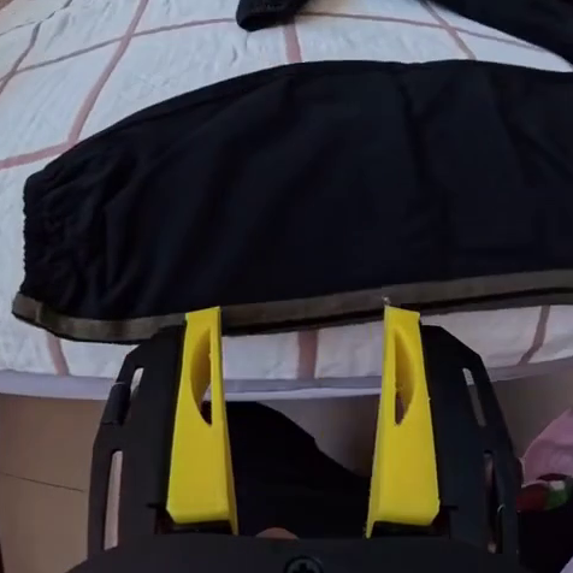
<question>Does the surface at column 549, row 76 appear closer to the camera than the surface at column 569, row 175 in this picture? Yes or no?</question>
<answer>No</answer>
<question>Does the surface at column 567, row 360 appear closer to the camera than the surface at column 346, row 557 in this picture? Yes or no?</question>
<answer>No</answer>
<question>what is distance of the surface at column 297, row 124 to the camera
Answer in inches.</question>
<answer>About 10.8 in</answer>
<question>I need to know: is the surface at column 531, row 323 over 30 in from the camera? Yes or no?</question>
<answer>No</answer>
